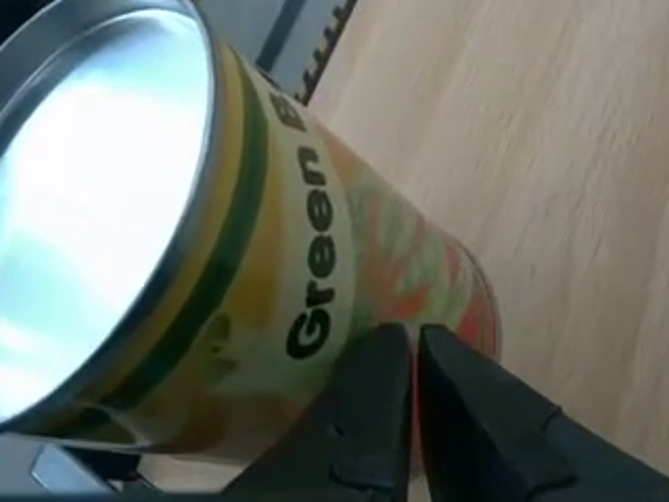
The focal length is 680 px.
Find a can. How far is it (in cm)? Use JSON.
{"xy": [151, 247], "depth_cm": 7.6}
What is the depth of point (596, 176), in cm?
15.4
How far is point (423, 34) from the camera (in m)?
0.196
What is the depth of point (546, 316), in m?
0.148
